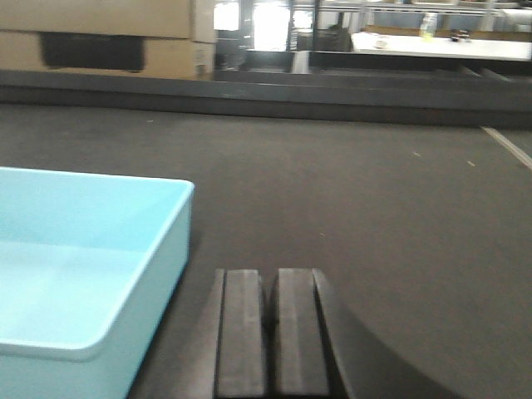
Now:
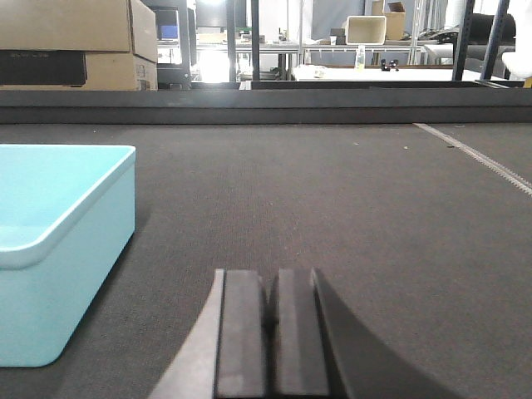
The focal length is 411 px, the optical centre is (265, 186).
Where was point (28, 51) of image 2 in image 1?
[90, 35]
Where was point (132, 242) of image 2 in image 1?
[185, 275]
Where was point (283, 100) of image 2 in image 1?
[341, 96]
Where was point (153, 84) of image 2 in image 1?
[210, 66]
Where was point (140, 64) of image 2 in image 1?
[198, 49]
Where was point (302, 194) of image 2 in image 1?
[354, 222]
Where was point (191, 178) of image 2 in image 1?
[243, 192]
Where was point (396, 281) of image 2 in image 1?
[448, 355]
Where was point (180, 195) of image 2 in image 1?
[232, 215]
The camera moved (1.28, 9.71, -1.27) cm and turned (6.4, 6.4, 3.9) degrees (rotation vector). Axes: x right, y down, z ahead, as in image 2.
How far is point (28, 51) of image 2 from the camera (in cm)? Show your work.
In image 1: (90, 35)
Lens distortion: small
Corrected for the turn = (90, 35) rotated by (-6.4, -6.4, -3.9) degrees = (31, 92)
Parallax in y = 92 - 51 = 41 px
Pixels from centre = 92 - 186 = -94 px
Depth = (focal length · move down - pixels from centre · move ahead) / parallax = (411 · 9.71 - (-94) · (-1.27)) / 41 = (3990.81 - 119.38) / 41 = 3871.43 / 41 = 94.4 cm
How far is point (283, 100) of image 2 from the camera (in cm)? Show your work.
In image 1: (341, 96)
Lens distortion: small
Corrected for the turn = (341, 96) rotated by (-6.4, -6.4, -3.9) degrees = (289, 141)
Parallax in y = 141 - 100 = 41 px
Pixels from centre = 141 - 186 = -45 px
Depth = (focal length · move down - pixels from centre · move ahead) / parallax = (411 · 9.71 - (-45) · (-1.27)) / 41 = (3990.81 - 57.15) / 41 = 3933.66 / 41 = 95.9 cm
